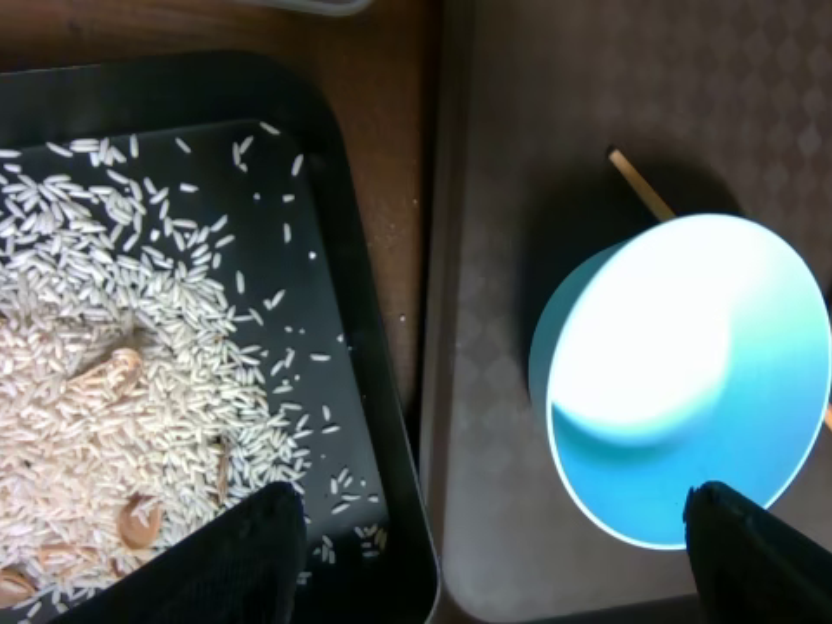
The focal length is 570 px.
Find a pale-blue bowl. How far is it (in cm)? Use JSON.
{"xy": [680, 375], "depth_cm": 23.9}
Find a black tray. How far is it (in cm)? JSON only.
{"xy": [195, 96], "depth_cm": 16.3}
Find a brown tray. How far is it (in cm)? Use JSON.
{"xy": [760, 97], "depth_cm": 24.4}
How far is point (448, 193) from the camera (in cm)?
20.5
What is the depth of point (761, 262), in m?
0.213
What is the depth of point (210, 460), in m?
0.189
